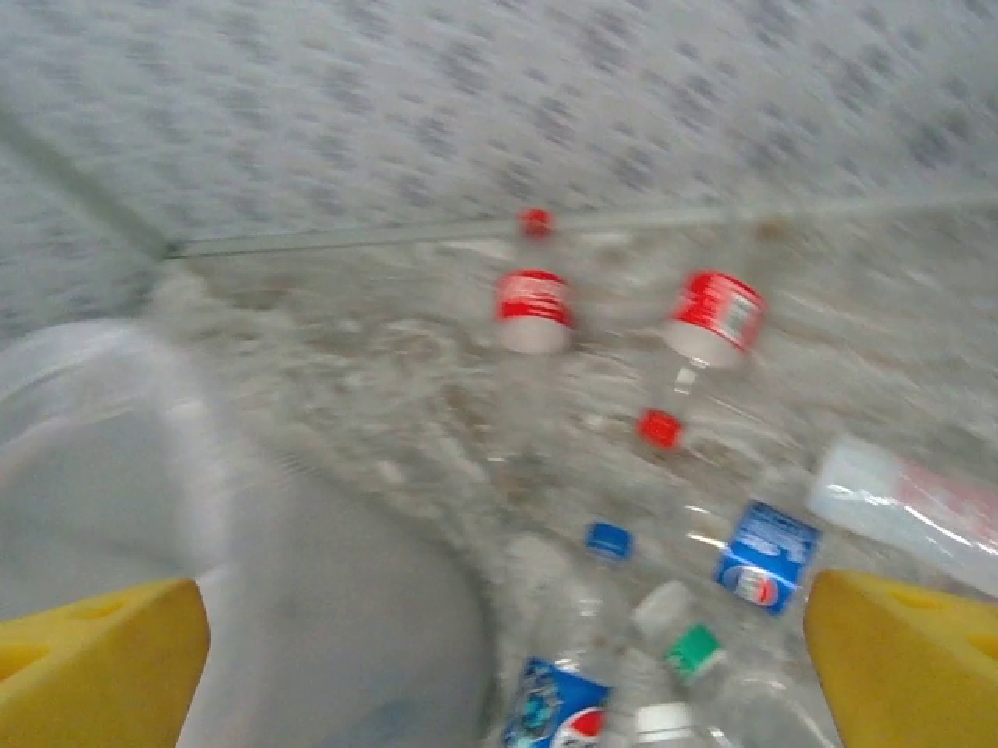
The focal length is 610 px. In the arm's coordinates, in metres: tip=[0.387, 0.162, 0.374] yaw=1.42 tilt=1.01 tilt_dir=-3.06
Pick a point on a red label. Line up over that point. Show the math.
Red label: pixel (719, 303)
Going straight down, the gripper lands at: (706, 694)
Error right in the picture ≈ 0.057 m
Error up in the picture ≈ 0.243 m
Picture right, in the arm's axes = (cos(yaw), sin(yaw)) = (cos(1.42), sin(1.42)) = (0.150, 0.989)
Picture up, in the arm's axes = (-sin(yaw), cos(yaw)) = (-0.989, 0.150)
Move = error right × picture right + error up × picture up = 0.057 × (0.150, 0.989) + 0.243 × (-0.989, 0.150) = (-0.232, 0.093) m
Target = tip + move = (0.387, 0.162) + (-0.232, 0.093) = (0.155, 0.255) m
Length of the move = √((-0.232)² + 0.093²) = 0.250 m
Lined up before moving (within 0.02 m)? 0.250 ≥ 0.02, so no
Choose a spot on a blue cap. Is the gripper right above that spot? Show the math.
Blue cap: pixel (608, 538)
Going straight down, the gripper lands at: (706, 694)
Error right in the picture ≈ -0.045 m
Error up in the picture ≈ 0.094 m
Picture right, in the arm's axes = (cos(yaw), sin(yaw)) = (cos(1.42), sin(1.42)) = (0.150, 0.989)
Picture up, in the arm's axes = (-sin(yaw), cos(yaw)) = (-0.989, 0.150)
Move = error right × picture right + error up × picture up = -0.045 × (0.150, 0.989) + 0.094 × (-0.989, 0.150) = (-0.100, -0.030) m
Target = tip + move = (0.387, 0.162) + (-0.100, -0.030) = (0.287, 0.132) m
Length of the move = √((-0.100)² + (-0.030)²) = 0.104 m
Lined up (within 0.02 m)? 0.104 ≥ 0.02, so no
